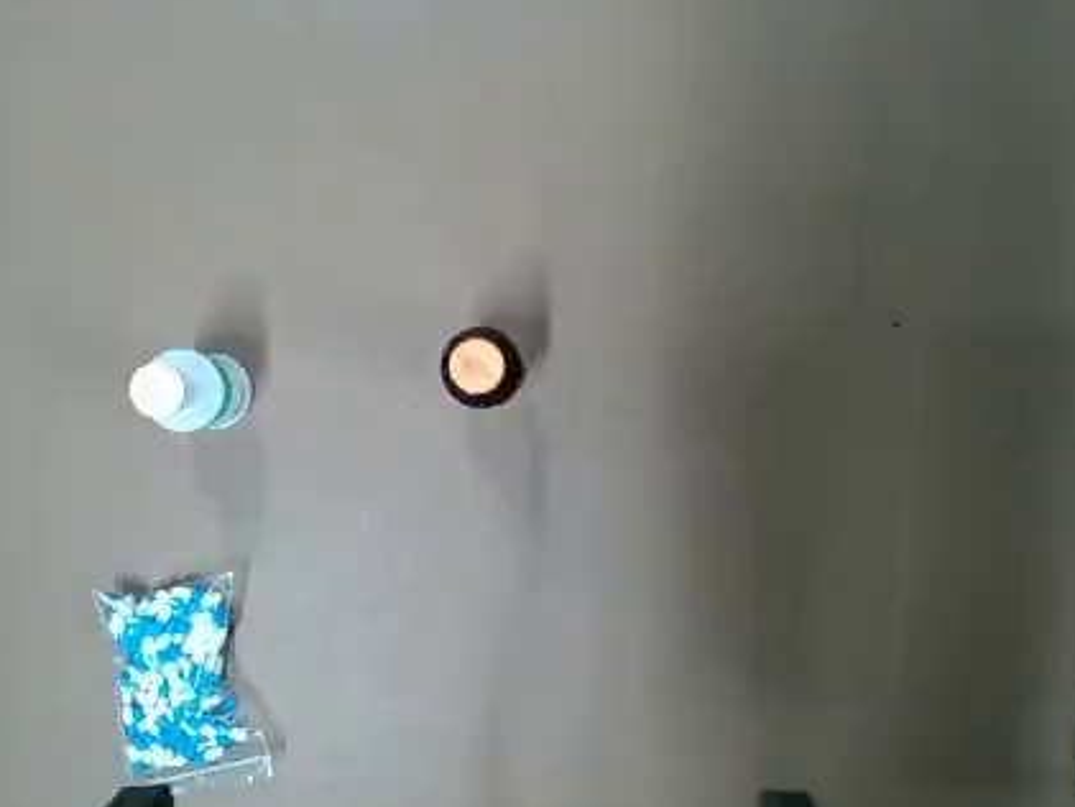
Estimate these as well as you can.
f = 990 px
Q1. Wider than 0.02 m? I mean the small white bottle. Write 1 for yes and 0 for no.
A1. 1

